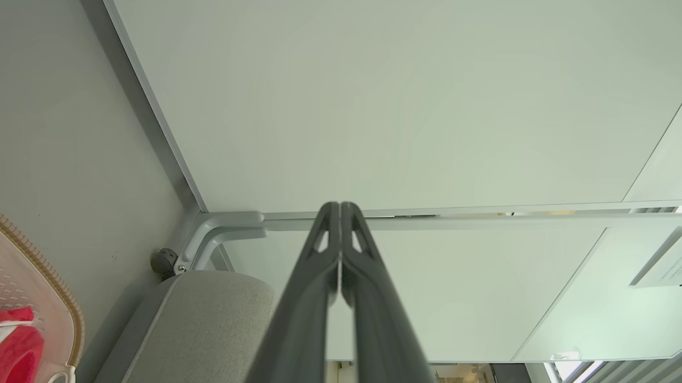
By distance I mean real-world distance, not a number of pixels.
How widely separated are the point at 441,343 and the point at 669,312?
2.887ft

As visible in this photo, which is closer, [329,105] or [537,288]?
[329,105]

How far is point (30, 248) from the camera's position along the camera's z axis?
0.32m

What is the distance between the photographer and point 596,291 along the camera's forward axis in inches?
42.98

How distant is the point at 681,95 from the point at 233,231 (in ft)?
3.55

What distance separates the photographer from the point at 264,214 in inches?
34.90

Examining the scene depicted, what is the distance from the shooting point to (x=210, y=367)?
21.04 inches

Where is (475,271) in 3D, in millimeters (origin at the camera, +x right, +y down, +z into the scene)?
(433, 258, 1027)

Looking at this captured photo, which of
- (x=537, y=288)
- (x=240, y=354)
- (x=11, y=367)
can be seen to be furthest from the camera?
(x=537, y=288)

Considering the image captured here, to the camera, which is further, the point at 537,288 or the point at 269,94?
the point at 537,288

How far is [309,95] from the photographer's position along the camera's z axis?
2.171 feet

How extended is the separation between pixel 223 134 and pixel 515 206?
75.8 cm

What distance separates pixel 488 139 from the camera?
2.363 ft

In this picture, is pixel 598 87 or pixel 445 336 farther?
pixel 445 336

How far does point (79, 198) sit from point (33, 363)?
303 millimetres

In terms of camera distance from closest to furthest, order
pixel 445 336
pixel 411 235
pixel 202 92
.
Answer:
pixel 202 92, pixel 411 235, pixel 445 336

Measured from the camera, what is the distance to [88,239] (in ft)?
1.87

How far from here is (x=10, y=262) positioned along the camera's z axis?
32.9cm

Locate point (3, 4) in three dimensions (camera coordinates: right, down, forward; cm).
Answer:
(-49.6, -27.7, 41.8)

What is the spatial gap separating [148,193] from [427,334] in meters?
1.15

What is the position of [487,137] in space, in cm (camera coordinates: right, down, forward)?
(32.8, -12.1, 71.8)

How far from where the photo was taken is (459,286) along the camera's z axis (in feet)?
3.55

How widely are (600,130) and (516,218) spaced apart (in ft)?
0.94
